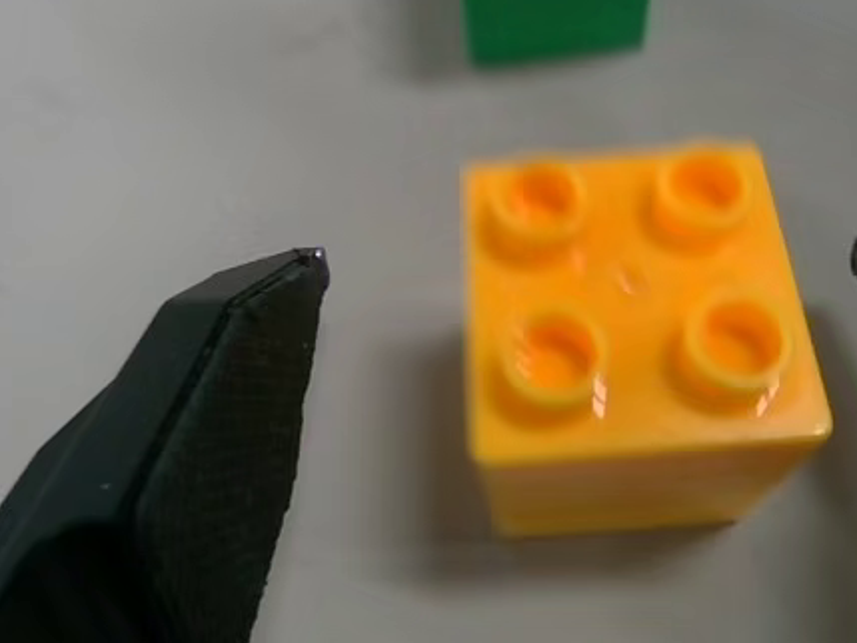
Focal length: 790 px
How wide does the hand have to open to take the yellow-orange cube at pixel 642,336 (m)? Digits only. -> 0.033
